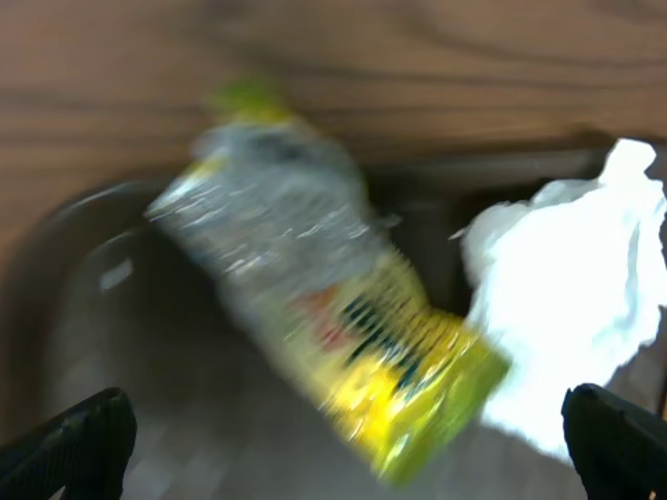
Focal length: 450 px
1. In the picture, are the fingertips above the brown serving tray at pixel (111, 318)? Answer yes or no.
No
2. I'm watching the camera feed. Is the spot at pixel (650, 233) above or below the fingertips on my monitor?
Above
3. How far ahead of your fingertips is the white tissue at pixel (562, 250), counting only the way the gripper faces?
7.0 cm
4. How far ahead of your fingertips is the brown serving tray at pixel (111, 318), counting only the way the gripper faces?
5.7 cm
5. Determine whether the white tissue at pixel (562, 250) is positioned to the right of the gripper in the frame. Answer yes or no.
Yes
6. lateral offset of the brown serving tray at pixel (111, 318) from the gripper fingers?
8.1 cm to the left
